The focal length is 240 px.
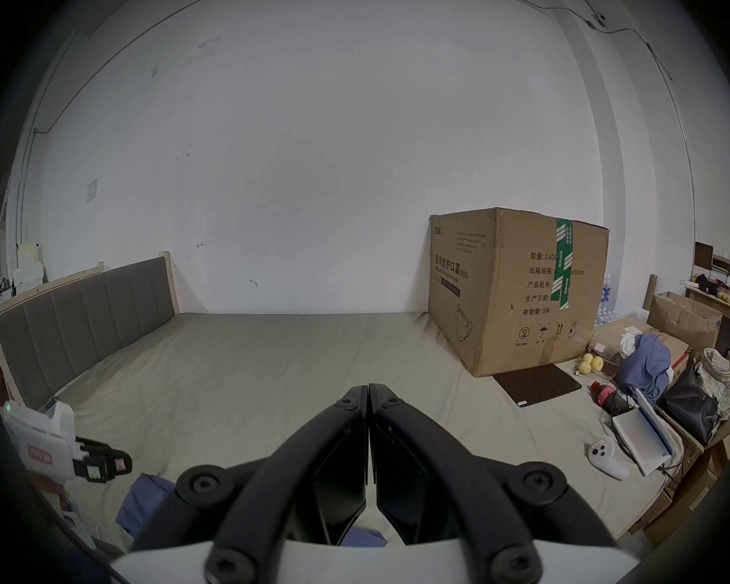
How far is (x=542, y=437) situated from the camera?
14.49 inches

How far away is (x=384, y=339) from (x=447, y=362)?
0.270 metres

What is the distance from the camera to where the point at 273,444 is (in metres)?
0.416

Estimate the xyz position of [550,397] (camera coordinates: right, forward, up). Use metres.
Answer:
(0.522, 0.486, -0.305)

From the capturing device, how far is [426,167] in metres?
1.025

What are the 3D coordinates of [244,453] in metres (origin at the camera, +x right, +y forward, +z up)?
(-0.256, 0.378, -0.342)

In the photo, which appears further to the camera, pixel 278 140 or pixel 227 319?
pixel 227 319

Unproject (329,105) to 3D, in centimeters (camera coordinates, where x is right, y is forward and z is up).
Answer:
(-19.0, 92.8, 93.2)

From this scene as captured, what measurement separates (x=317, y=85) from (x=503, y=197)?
3.802ft

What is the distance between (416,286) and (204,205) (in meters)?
1.245

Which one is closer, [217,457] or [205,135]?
[217,457]

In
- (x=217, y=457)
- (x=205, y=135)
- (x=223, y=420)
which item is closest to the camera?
(x=217, y=457)

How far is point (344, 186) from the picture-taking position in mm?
1051

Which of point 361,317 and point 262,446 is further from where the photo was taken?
point 361,317

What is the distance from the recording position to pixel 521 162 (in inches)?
38.91

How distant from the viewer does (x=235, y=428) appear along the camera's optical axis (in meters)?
0.441

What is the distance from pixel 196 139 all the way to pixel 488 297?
5.340ft

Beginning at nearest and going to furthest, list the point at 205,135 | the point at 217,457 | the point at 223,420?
the point at 217,457 → the point at 223,420 → the point at 205,135

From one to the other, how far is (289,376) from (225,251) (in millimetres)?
843

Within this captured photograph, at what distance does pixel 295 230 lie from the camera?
110.5 cm

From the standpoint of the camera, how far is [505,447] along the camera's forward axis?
375 millimetres

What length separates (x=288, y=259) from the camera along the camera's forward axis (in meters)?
1.140

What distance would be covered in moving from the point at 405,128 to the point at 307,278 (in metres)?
0.905
